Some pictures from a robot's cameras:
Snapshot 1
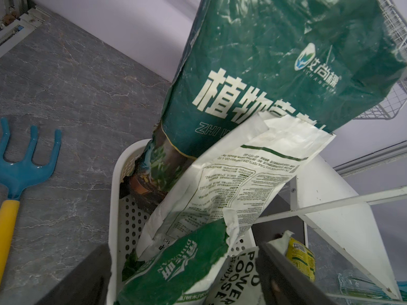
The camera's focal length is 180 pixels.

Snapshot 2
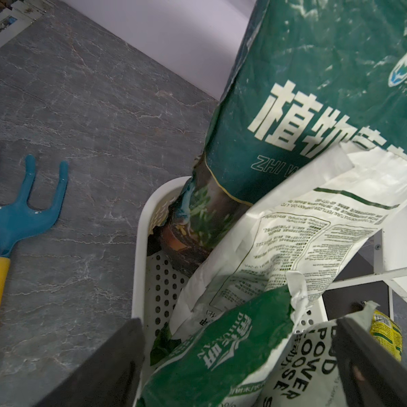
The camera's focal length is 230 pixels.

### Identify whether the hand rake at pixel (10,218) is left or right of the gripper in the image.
It's left for the hand rake at pixel (10,218).

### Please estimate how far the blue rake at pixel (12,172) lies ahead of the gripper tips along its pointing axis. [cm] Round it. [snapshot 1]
15 centimeters forward.

